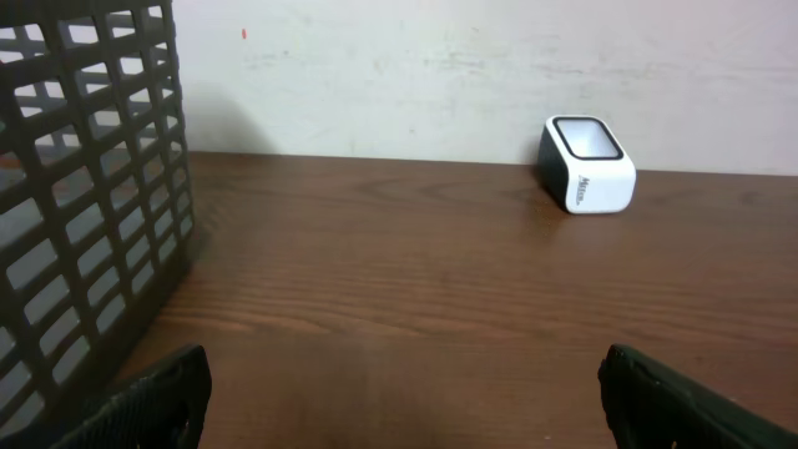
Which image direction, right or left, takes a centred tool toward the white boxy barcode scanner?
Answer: right
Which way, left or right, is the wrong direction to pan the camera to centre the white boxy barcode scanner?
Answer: left
